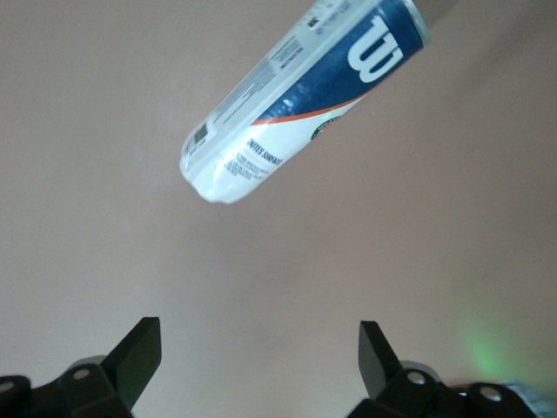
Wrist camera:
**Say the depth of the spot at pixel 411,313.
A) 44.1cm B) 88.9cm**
A

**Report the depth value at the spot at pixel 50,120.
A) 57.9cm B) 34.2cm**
B

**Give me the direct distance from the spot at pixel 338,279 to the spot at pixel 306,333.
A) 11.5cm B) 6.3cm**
A

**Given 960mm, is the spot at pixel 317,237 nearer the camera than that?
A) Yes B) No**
A

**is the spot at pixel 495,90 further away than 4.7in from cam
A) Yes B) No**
A

